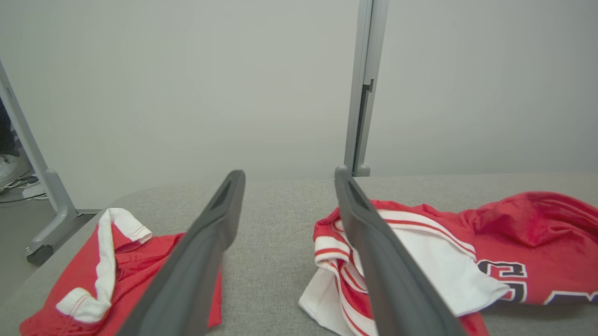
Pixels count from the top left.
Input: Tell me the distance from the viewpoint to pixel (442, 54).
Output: roughly 23.8 in
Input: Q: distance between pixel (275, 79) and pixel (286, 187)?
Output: roughly 13.5 in
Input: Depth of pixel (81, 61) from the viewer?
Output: roughly 23.2 in
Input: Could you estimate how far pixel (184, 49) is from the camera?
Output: roughly 23.1 in
